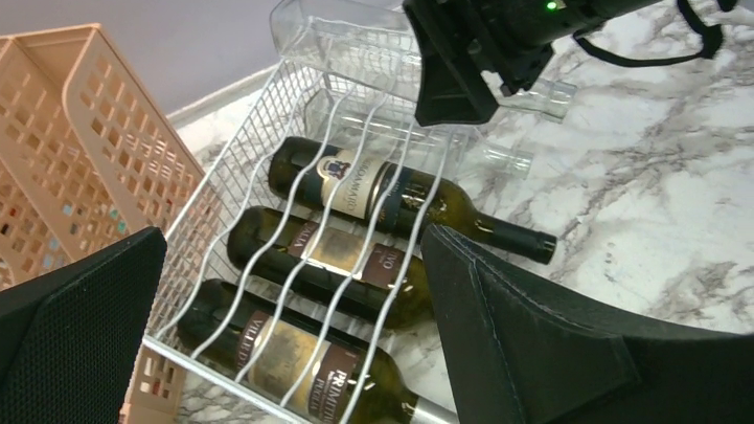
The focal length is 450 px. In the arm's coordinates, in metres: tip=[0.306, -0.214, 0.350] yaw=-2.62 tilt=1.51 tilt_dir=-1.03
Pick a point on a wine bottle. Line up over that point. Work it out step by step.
Wine bottle: at (334, 259)
Spot straight below the gripper: (364, 393)
Gap right in the image ≈ -0.019 m
Gap up in the image ≈ 0.113 m
Image right, in the arm's axes = (cos(yaw), sin(yaw)) = (cos(-2.62), sin(-2.62)) = (-0.867, -0.498)
Image up, in the arm's axes = (-sin(yaw), cos(yaw)) = (0.498, -0.867)
Move = gap right * image right + gap up * image up = -0.019 * (-0.867, -0.498) + 0.113 * (0.498, -0.867) = (0.073, -0.089) m
New position = tip + move = (0.306, -0.214) + (0.073, -0.089) = (0.379, -0.303) m
Length of the move = sqrt(0.073^2 + (-0.089)^2) = 0.115 m
Lined up before the move (within 0.02 m)? 0.115 >= 0.02, so no
